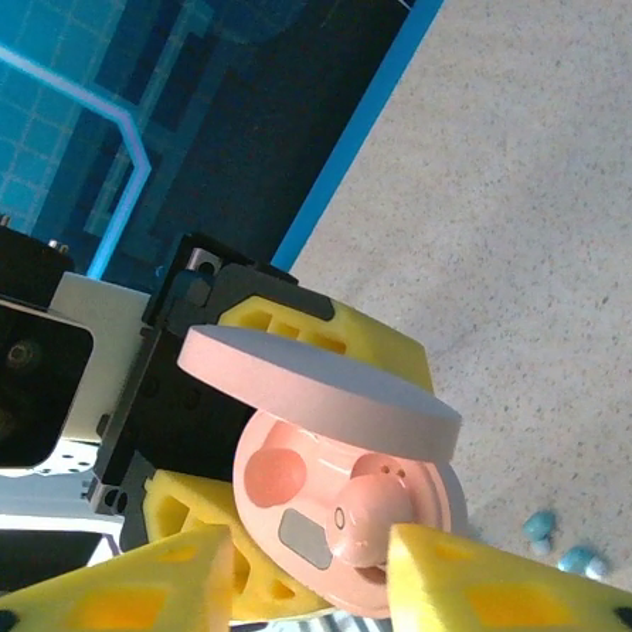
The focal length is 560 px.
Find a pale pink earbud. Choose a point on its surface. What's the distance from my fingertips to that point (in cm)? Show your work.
Where the fingertips would meet: pixel (310, 551), depth ≈ 9.3 cm
Pale pink earbud: pixel (374, 502), depth ≈ 10.8 cm
Ahead = object depth - fingertip depth = 10.8 - 9.3 = 1.5 cm
Right of the fingertips ≈ 1.3 cm
Down from the fingertips ≈ -0.4 cm
Total distance = √(ahead² + right² + down²) = √(1.5² + 1.3² + (-0.4)²) = 2.0 cm
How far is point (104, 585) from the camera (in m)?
0.070
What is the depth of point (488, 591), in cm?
7.0
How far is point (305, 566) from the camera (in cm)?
11.9
